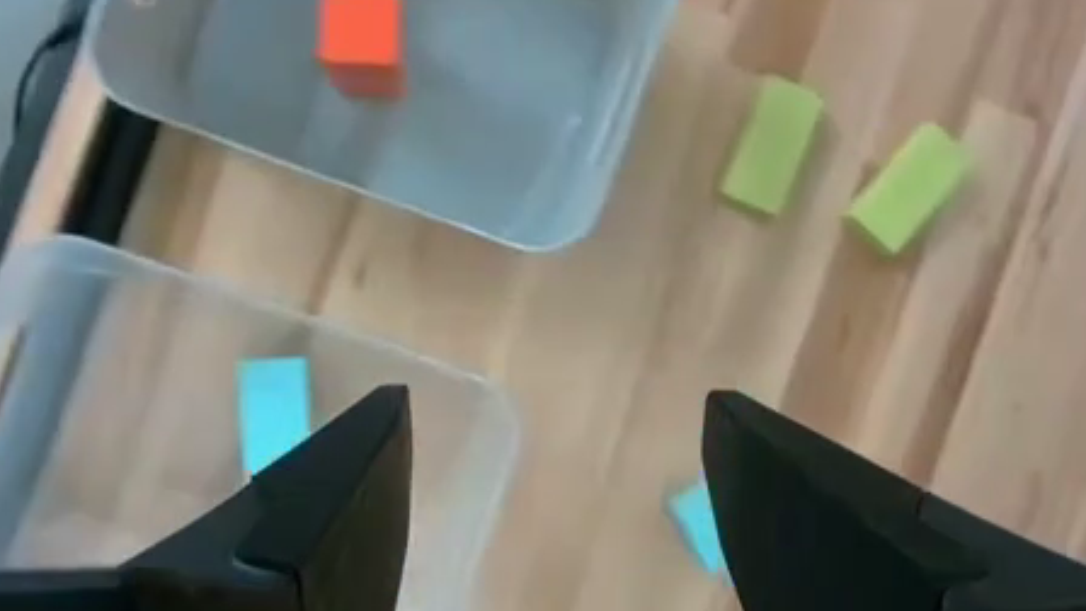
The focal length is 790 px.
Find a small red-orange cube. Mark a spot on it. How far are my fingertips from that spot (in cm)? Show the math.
Where the fingertips would meet: at (582, 431), depth ~ 11.0 cm
Small red-orange cube: at (362, 8), depth ~ 29.8 cm
Ahead = object depth - fingertip depth = 29.8 - 11.0 = 18.8 cm
Right of the fingertips ~ -6.6 cm
Down from the fingertips ~ -12.7 cm
Distance = sqrt(ahead**2 + right**2 + down**2) = sqrt(18.8**2 + (-6.6)**2 + (-12.7)**2) = 23.6 cm
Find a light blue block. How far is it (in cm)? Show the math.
Pixel: (275, 379)
Opposite edges: (238, 415), (309, 415)
Size in pixels = 309 - 238 = 71 px
Real size ~ 3.0 cm
Depth = focal length * real size / size in pixels = 790 * 3.0 / 71 = 33.4 cm
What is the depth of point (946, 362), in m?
0.382
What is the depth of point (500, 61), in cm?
35.9
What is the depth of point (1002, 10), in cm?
38.3
